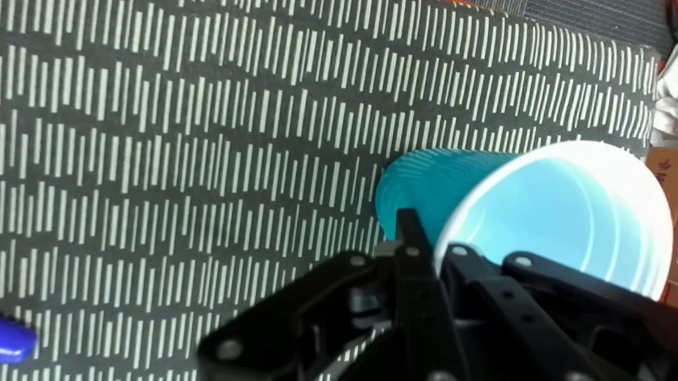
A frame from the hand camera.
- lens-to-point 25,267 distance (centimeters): 20.8
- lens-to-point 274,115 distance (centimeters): 22.2
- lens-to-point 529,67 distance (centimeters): 25.1
